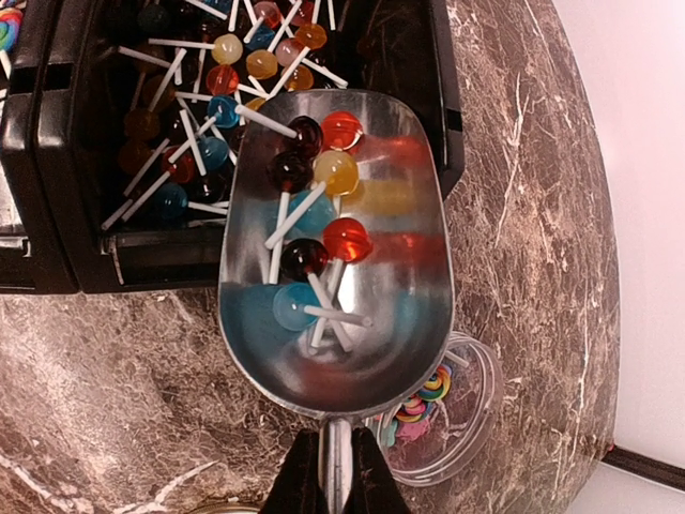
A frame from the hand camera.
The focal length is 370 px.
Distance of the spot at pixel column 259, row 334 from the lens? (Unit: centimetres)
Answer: Approximately 9.2 cm
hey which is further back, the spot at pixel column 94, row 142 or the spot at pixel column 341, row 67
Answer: The spot at pixel column 341, row 67
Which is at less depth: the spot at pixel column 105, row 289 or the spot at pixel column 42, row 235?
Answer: The spot at pixel column 42, row 235
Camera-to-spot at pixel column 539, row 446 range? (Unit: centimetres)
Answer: Approximately 33.3 cm
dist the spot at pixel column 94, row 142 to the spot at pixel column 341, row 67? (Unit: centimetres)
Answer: Approximately 12.4 cm
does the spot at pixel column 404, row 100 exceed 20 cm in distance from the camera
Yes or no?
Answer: No
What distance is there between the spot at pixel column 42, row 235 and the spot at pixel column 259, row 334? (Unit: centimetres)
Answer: Approximately 6.9 cm
